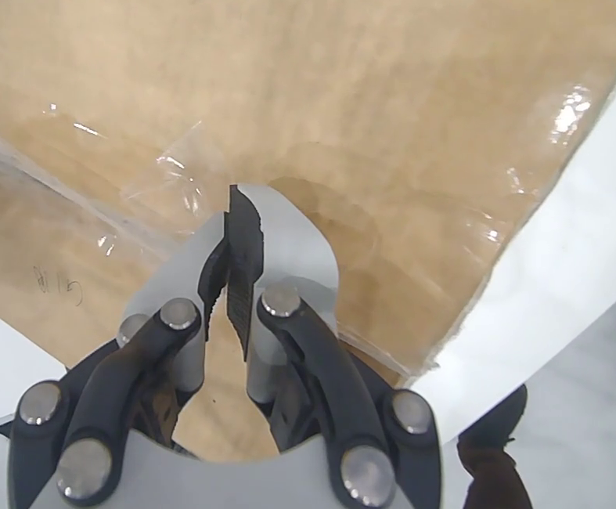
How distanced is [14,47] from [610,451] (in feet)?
4.503

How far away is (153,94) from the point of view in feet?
0.393

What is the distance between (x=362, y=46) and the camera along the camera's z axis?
97 millimetres

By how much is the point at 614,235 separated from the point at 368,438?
0.841ft

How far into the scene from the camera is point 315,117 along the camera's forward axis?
109 mm

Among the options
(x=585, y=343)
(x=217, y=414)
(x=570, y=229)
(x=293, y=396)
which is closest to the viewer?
(x=293, y=396)

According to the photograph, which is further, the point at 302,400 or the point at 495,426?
the point at 495,426

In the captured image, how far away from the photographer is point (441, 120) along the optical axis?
0.332ft

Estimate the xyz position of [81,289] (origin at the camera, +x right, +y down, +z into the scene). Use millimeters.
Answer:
(-118, 20, 180)

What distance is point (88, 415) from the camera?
0.058 metres

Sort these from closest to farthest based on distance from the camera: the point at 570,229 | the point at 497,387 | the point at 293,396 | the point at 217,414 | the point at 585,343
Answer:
the point at 293,396, the point at 217,414, the point at 570,229, the point at 497,387, the point at 585,343

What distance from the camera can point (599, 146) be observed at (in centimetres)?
23.0

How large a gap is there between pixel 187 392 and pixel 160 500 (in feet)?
0.115

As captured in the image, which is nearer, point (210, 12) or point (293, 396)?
point (293, 396)

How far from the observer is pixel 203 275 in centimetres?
9.7

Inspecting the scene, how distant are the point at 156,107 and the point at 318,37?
62 millimetres

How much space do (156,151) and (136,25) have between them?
44 mm

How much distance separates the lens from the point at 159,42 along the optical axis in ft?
0.363

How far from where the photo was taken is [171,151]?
128mm

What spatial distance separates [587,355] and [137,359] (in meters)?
1.113

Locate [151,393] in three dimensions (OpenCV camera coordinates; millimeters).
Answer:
(-30, 27, 69)

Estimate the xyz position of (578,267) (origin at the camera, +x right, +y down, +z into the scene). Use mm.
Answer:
(170, 8, 264)
